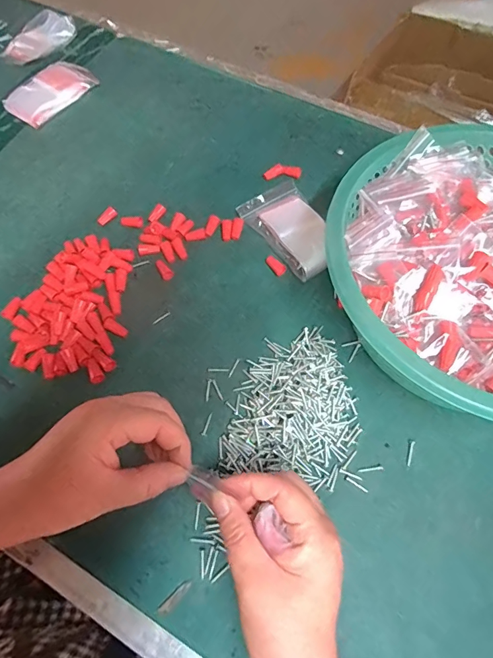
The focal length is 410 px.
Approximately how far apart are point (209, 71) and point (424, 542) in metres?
0.619

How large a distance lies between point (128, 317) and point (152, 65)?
407 millimetres

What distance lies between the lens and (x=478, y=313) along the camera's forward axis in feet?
1.048

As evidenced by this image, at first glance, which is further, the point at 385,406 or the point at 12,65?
the point at 12,65

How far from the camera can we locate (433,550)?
12.35 inches

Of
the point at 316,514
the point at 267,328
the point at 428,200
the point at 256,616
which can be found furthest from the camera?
the point at 267,328

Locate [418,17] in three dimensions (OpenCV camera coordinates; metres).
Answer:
(0.484, -0.874, 1.118)

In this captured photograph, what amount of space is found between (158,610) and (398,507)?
19.5cm

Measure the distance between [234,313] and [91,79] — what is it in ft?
1.389

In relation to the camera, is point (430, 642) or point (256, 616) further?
point (430, 642)

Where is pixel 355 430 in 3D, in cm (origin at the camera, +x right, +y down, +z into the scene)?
(9.3, 8.5, 34.7)

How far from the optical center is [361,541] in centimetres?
31.7

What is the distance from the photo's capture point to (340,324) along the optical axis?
0.398 meters

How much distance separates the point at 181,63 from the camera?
0.584 metres

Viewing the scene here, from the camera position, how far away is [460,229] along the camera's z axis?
1.052ft

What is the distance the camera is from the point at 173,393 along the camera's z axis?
1.217 ft

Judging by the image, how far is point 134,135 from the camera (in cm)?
52.9

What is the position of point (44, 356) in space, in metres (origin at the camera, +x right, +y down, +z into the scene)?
(-0.186, 0.025, 0.386)

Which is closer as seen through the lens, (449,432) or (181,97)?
(449,432)

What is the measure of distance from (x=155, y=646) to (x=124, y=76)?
2.151 ft

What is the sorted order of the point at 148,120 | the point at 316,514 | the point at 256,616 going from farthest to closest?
the point at 148,120
the point at 316,514
the point at 256,616

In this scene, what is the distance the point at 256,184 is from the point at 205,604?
408mm

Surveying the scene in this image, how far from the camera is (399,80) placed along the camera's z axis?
1240mm
